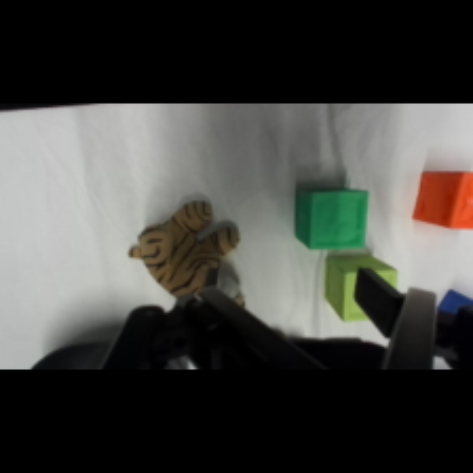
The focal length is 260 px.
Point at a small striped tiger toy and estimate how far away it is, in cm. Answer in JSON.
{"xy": [184, 252], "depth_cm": 25.6}
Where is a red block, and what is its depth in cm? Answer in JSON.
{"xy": [446, 197], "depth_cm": 26.1}
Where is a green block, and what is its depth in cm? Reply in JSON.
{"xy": [332, 216], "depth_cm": 24.7}
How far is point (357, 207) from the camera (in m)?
0.247
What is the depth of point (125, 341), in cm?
8.6
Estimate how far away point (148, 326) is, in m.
0.094
